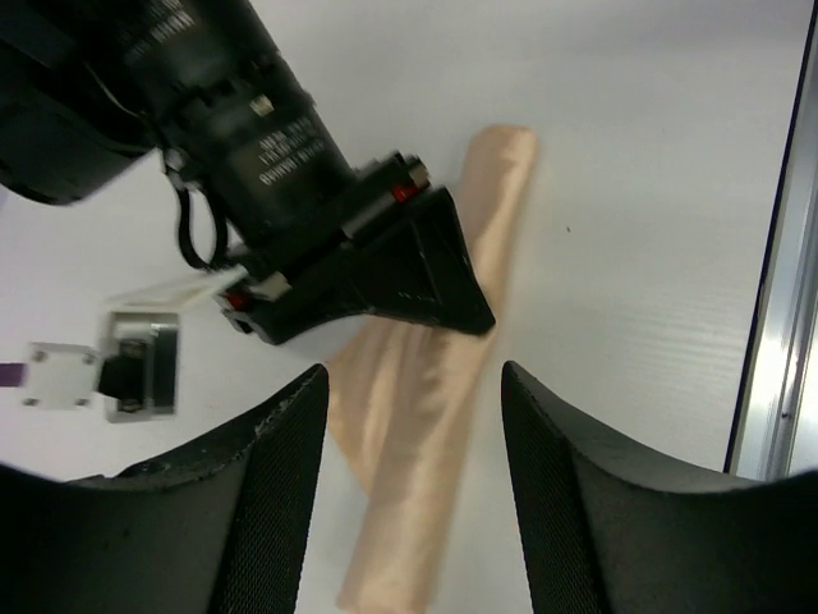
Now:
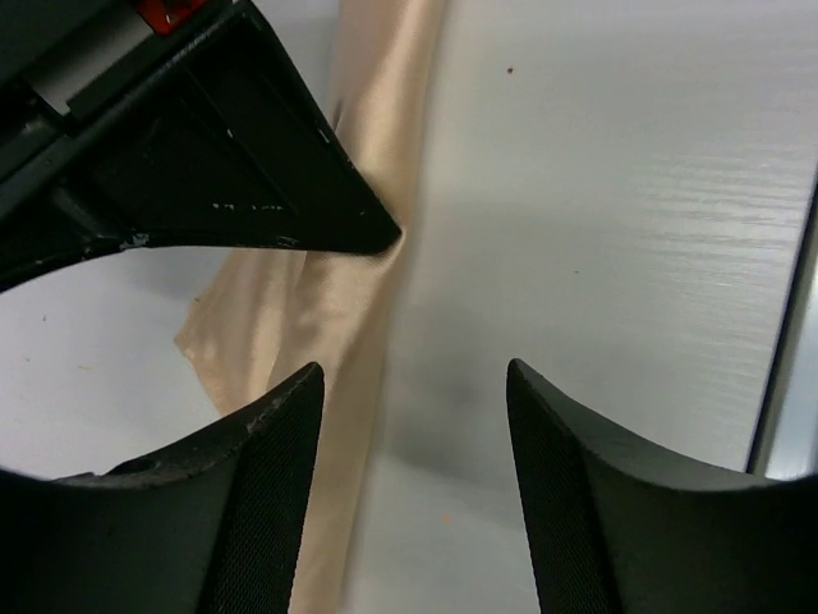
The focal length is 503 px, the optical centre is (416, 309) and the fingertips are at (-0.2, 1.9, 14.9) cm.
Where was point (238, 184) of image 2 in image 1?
[413, 284]
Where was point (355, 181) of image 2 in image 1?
[475, 287]
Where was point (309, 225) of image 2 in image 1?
[447, 312]
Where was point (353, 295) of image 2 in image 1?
[465, 360]
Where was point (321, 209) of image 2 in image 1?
[455, 304]
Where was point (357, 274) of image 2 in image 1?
[467, 346]
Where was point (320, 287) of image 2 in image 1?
[443, 353]
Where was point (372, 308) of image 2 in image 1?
[476, 370]
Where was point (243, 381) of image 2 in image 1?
[360, 423]
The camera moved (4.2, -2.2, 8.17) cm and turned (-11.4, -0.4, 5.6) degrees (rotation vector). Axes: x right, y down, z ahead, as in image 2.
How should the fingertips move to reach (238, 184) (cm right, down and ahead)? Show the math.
Match in image 1: (413, 284)
Lens distortion: small
Corrected for the turn = (413, 284) rotated by (11.4, 0.4, -5.6) degrees = (409, 182)
Disparity in x = 409 − 238 = 171 px
Pixels from centre = 409 − 416 = -7 px
Depth = (focal length × move right − pixels from centre × move ahead) / disparity = (503 × 4.2 − (-7) × 8.17) / 171 = (2112.6 − (-57.19)) / 171 = 2169.79 / 171 = 12.7 cm
Right of the camera = (x − centre x) × depth / focal length = (238 − 416) × 12.7 / 503 = -4.5 cm
Down from the camera = (y − centre y) × depth / focal length = (184 − 309) × 12.7 / 503 = -3.2 cm
Offset = (right, down, depth) − fingertips = (-4.5, -3.2, 12.7) − (-0.2, 1.9, 14.9) = (-4.3, -5.1, -2.2) cm
Would closing now pinch that exact spot? no
